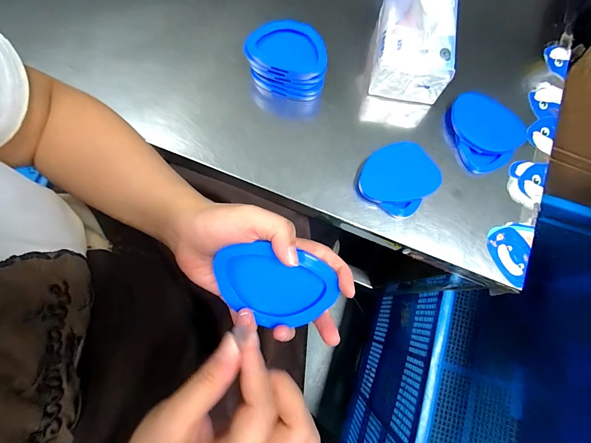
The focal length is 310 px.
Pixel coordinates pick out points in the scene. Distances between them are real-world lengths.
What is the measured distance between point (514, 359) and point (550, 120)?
80.5cm

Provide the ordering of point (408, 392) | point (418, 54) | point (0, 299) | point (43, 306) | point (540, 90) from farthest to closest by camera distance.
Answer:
point (408, 392)
point (540, 90)
point (418, 54)
point (43, 306)
point (0, 299)

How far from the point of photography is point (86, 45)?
0.426 meters

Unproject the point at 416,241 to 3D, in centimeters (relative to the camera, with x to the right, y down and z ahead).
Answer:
(14.4, 2.4, 36.7)

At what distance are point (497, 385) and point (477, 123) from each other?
2.997 feet

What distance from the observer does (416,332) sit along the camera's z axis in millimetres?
714

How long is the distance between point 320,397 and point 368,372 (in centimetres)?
17.5

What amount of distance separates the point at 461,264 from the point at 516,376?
0.822m

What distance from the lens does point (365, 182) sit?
381mm

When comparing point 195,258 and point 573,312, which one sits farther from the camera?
point 573,312

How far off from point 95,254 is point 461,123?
1.457 ft

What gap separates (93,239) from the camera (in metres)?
0.299

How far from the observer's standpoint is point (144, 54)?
42.3 cm

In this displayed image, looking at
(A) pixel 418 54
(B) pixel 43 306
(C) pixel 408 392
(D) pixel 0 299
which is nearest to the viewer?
(D) pixel 0 299

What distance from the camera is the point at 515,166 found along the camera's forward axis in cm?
38.9

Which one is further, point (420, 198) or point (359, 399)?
point (359, 399)

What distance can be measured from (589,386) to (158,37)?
48.50 inches

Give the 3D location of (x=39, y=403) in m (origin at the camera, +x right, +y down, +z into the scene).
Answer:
(-0.150, 0.106, 0.180)

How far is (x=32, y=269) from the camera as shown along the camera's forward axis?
0.181 metres

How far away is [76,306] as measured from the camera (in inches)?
8.28

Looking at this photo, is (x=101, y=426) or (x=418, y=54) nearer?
(x=101, y=426)

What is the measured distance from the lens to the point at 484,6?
5.229 ft

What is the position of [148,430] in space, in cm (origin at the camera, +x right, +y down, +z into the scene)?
(-8.4, 11.9, 17.5)
